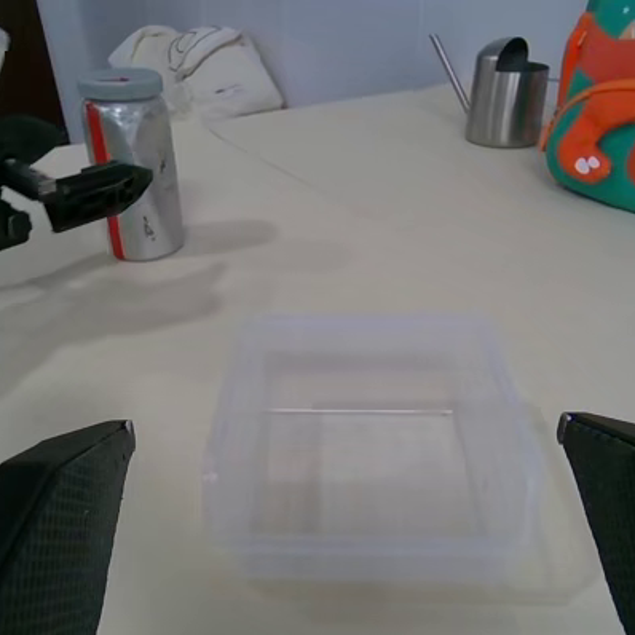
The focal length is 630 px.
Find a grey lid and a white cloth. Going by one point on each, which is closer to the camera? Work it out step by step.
Grey lid: at (107, 83), depth ≈ 38.2 cm
White cloth: at (212, 72), depth ≈ 116.0 cm
Comparison: 38.2 < 116.0
Closer to the camera: grey lid
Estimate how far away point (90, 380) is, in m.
0.333
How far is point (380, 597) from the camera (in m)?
0.220
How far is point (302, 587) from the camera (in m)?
0.225
